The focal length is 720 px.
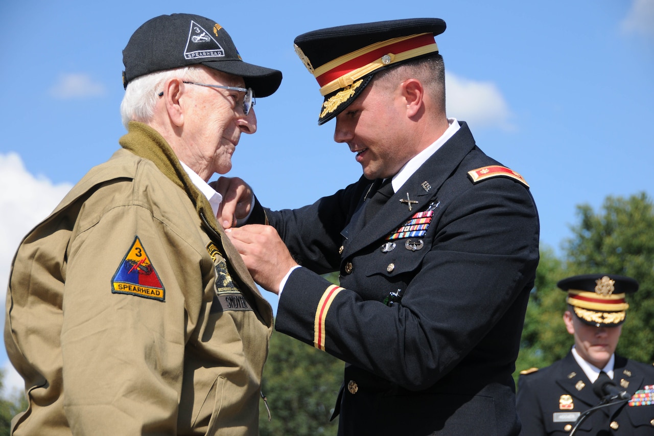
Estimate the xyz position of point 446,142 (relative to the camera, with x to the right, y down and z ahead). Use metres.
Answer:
(0.61, -0.38, 3.65)

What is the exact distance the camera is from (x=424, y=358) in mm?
2936

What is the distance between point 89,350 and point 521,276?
1.85m

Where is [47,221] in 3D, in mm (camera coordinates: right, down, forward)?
(-968, 12, 2484)

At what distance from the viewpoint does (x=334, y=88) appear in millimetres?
3754

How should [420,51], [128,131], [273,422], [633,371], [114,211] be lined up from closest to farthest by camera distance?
[114,211]
[128,131]
[420,51]
[633,371]
[273,422]

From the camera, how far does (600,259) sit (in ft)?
98.6

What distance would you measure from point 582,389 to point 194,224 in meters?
5.58

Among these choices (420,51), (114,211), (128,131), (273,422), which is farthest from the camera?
(273,422)

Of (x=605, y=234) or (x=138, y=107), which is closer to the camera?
(x=138, y=107)

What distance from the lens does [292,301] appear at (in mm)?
3154

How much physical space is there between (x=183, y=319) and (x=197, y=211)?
1.93 feet

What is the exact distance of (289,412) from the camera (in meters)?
25.8

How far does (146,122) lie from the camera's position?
3219 millimetres

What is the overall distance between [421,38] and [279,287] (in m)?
1.53

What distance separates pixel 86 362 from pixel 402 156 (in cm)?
206

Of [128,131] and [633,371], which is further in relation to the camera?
[633,371]

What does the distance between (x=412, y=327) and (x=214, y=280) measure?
840 millimetres

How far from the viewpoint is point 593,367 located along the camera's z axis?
7.29 metres

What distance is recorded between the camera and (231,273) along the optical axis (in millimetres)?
2998

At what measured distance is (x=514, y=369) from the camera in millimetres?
3535

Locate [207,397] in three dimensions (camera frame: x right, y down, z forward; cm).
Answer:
(-43, 65, 258)

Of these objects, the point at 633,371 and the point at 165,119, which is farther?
the point at 633,371
